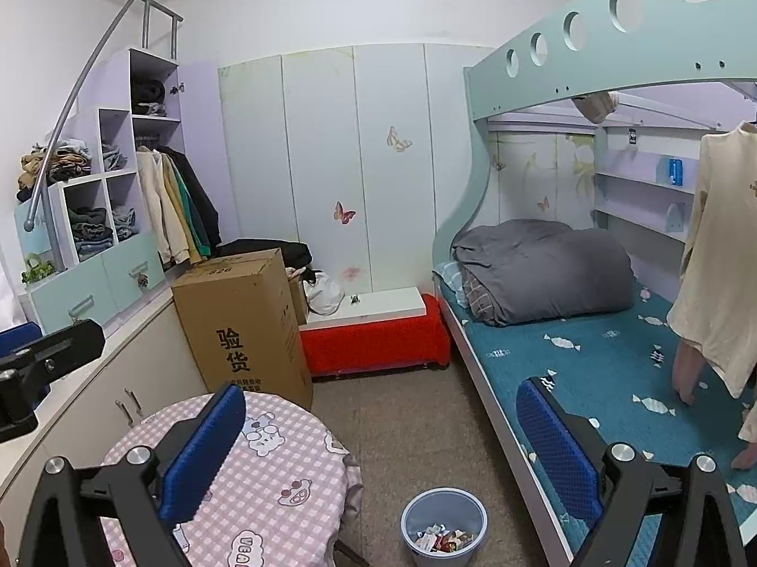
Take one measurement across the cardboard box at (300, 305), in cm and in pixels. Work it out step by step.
Physical size ≈ 25.0 cm
Endpoints: (295, 278), (304, 324)
Apparent size = √((304 - 295)² + (324 - 278)²) = 47 px
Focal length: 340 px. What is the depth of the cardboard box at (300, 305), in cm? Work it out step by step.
Depth = focal length × physical size / apparent size = 340 × 25.0 / 47 = 180.9 cm
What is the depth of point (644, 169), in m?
1.419
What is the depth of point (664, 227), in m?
1.303
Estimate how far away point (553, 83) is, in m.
0.858
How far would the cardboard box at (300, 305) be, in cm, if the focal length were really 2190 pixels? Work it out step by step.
Depth = focal length × physical size / apparent size = 2190 × 25.0 / 47 = 1164.9 cm
